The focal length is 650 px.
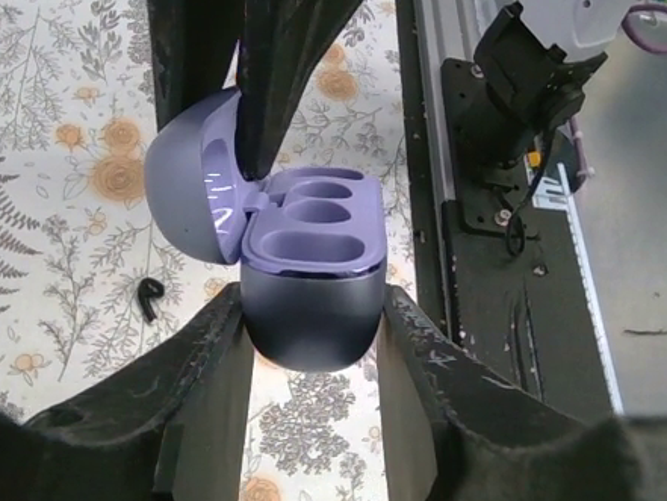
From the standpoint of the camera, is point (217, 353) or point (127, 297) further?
point (127, 297)

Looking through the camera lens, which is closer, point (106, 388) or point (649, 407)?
point (106, 388)

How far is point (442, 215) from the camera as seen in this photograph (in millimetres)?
556

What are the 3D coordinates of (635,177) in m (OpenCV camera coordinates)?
(0.297, -0.072, 0.638)

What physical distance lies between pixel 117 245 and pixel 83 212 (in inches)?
1.44

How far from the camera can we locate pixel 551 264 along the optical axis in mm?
554

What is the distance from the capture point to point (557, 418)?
0.08m

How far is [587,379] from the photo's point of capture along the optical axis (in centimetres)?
50.8

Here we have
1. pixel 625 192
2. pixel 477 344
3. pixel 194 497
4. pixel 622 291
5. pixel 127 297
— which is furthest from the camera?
pixel 625 192

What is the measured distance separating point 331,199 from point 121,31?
506mm

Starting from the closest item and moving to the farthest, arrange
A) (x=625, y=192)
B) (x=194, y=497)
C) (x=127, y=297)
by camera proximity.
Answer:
1. (x=194, y=497)
2. (x=127, y=297)
3. (x=625, y=192)

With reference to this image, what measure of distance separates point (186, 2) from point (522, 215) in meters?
0.48

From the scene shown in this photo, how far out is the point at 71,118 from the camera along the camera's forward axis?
505mm

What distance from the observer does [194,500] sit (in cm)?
6.9

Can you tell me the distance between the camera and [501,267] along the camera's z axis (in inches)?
21.32

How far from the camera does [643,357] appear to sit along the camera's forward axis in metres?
0.54

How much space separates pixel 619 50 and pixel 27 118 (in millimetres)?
628

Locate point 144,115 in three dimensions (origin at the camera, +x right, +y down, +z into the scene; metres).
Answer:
(-0.155, -0.110, 0.524)

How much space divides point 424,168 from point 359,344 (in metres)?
0.47

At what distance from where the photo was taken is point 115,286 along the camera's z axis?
0.45 m

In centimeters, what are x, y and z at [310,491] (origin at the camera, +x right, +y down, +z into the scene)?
(-1.5, 15.2, 41.9)

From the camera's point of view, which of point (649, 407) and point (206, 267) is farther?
point (649, 407)

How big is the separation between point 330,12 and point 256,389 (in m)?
0.34
